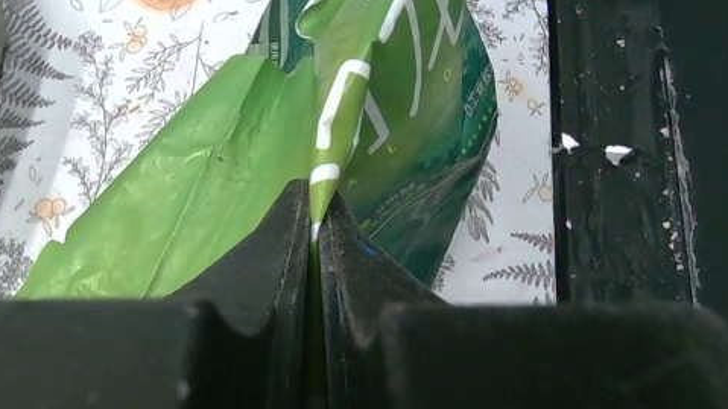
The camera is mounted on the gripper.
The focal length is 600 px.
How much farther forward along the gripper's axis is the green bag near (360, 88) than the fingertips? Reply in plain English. About 0.2 inches along the axis.
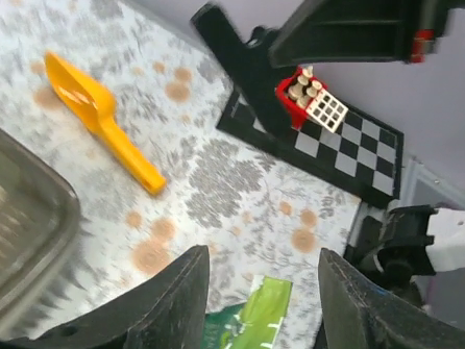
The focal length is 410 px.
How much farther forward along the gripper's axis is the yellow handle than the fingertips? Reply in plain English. About 12.8 inches along the axis.
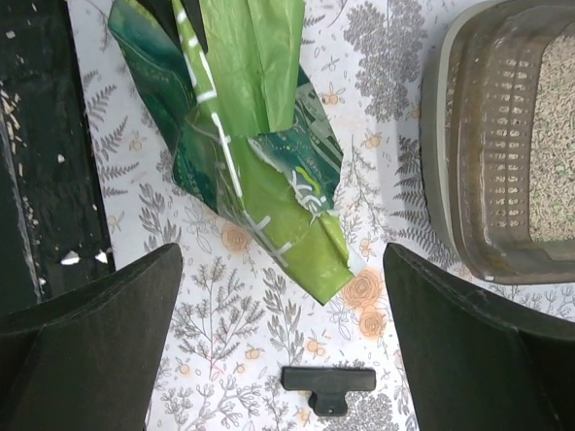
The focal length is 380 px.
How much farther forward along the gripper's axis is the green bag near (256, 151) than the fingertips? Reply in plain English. About 3.1 inches along the axis.
